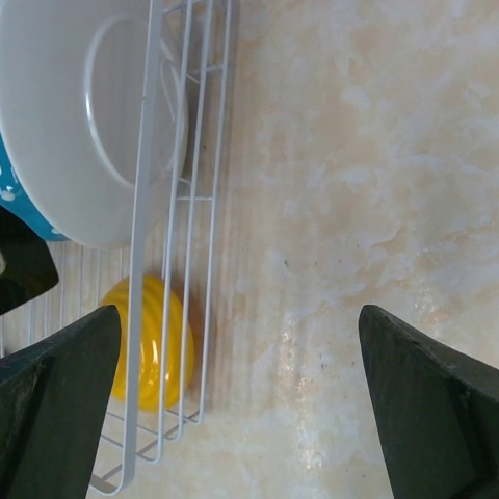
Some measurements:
Give the lateral move that would center the gripper on the dish rack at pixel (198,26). I need it in centimetres.
Answer: left: 4.5 cm
L/R offset to the yellow bowl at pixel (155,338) from the tips (centimetres)?
Answer: left: 6.9 cm
